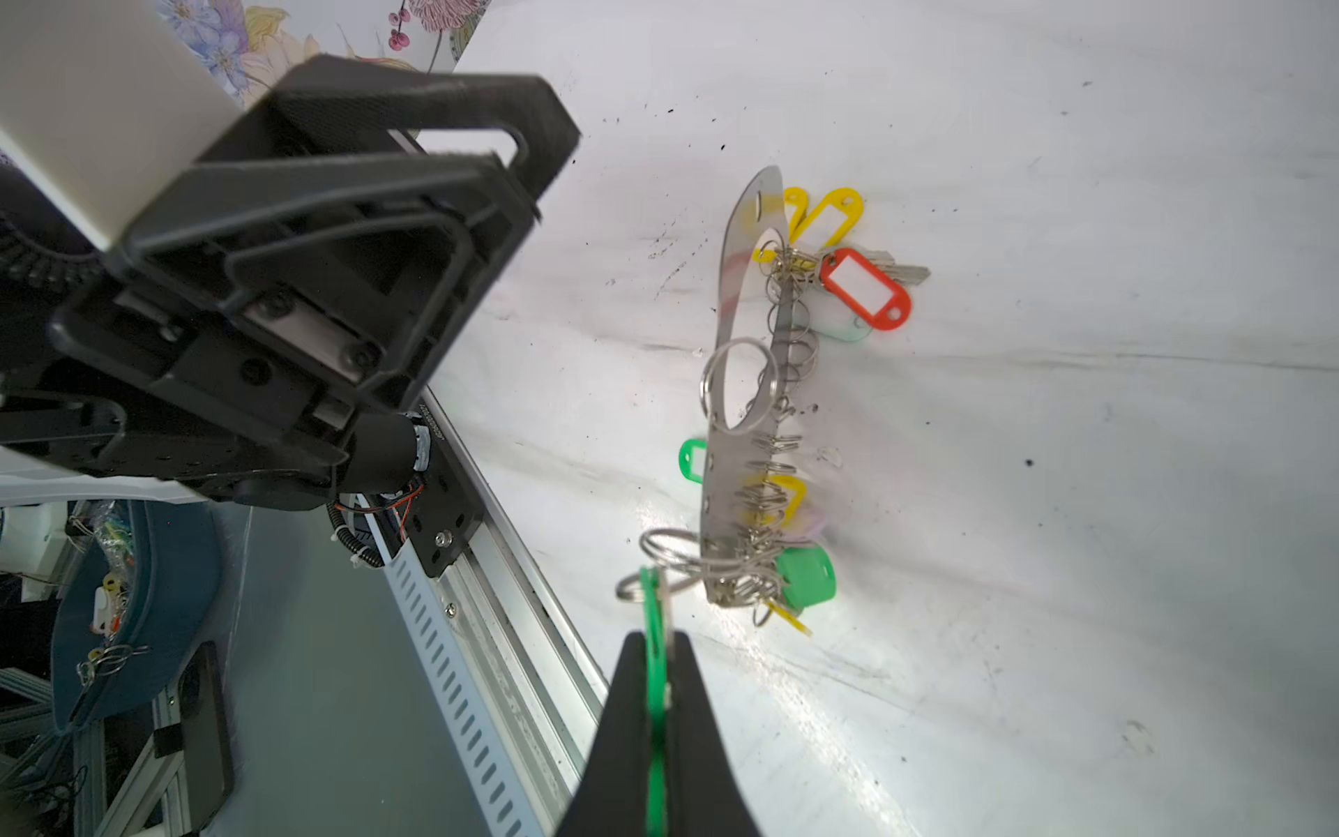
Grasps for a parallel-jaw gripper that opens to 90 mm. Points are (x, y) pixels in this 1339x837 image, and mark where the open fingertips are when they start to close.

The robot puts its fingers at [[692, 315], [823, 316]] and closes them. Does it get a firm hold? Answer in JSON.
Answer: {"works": true}

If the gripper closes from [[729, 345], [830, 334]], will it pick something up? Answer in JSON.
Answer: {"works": false, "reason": "finger_hits_object"}

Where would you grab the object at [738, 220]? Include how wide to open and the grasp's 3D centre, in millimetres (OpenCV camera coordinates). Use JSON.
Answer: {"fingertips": [[690, 306], [780, 294]], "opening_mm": 55, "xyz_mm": [48, -52, 276]}

